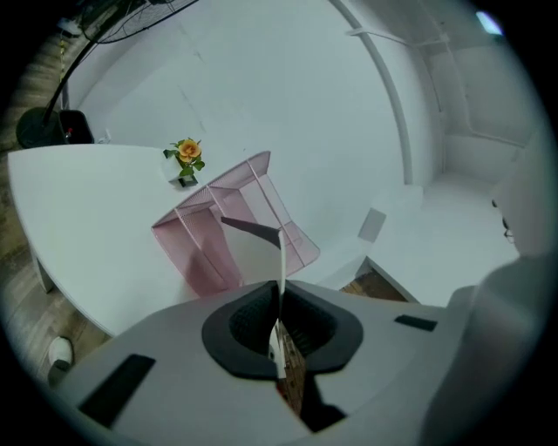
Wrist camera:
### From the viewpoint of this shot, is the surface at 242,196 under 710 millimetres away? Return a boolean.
true

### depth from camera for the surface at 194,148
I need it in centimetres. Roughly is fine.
30 centimetres

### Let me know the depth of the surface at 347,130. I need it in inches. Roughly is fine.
23 inches

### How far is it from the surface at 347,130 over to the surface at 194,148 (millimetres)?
740 millimetres

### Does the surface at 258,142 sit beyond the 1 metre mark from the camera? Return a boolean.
false

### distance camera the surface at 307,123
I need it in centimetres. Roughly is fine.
54 centimetres

